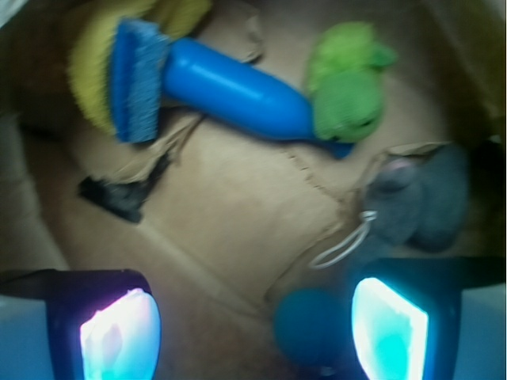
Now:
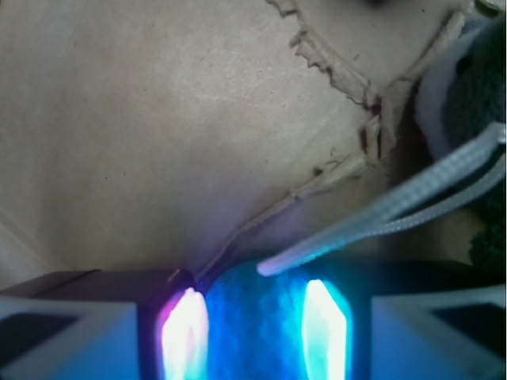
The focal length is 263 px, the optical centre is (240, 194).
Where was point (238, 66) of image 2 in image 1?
[286, 189]
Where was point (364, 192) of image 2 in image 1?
[343, 234]
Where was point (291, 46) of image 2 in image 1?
[306, 180]
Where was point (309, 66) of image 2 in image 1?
[314, 186]
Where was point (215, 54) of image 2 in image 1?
[277, 185]
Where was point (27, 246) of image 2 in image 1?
[199, 265]
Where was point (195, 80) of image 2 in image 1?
[270, 195]
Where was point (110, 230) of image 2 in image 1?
[237, 256]
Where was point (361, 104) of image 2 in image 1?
[337, 199]
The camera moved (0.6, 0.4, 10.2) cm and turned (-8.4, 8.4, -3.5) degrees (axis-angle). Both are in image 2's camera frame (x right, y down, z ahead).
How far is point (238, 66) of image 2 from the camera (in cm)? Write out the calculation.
Match in image 1: (286, 189)
Lens distortion: small
Corrected for the turn = (286, 189) rotated by (8.4, -8.4, 3.5) degrees = (249, 152)
Disparity in y = 152 − 66 = 86 px
Pixels from centre = 152 − 194 = -42 px
Depth = (focal length × move down − pixels from centre × move ahead) / disparity = (263 × 0.4 − (-42) × 10.2) / 86 = (105.2 − (-428.4)) / 86 = 533.6 / 86 = 6.2 cm
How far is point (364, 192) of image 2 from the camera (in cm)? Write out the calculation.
Match in image 1: (343, 234)
Lens distortion: small
Corrected for the turn = (343, 234) rotated by (8.4, -8.4, 3.5) degrees = (298, 199)
Disparity in x = 298 − 364 = -66 px
Pixels from centre = 298 − 240 = 58 px
Depth = (focal length × move right − pixels from centre × move ahead) / disparity = (263 × 0.6 − 58 × 10.2) / (-66) = (157.8 − 591.6) / (-66) = -433.8 / (-66) = 6.6 cm
